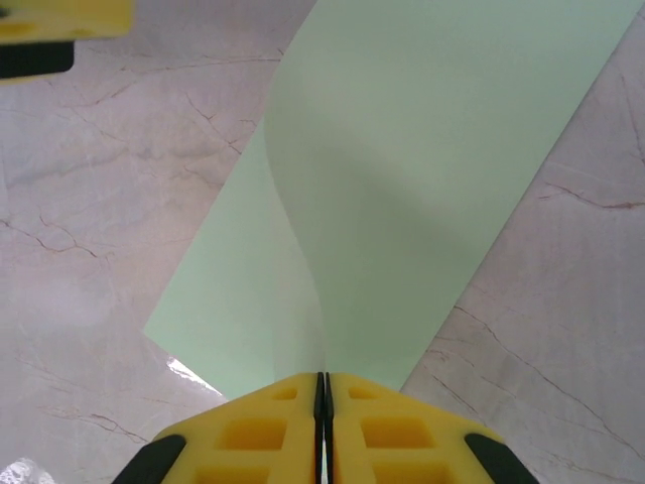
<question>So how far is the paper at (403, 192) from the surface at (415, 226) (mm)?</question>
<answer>13 millimetres.</answer>
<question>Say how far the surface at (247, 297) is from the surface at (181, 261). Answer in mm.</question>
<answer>32 millimetres.</answer>
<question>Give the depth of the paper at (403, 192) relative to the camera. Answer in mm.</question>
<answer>139 millimetres.</answer>
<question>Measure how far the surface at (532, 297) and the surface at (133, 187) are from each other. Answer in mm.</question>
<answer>158 millimetres.</answer>
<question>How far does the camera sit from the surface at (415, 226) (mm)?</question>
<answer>137 millimetres.</answer>
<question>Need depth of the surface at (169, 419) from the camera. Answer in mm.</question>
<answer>155 millimetres.</answer>
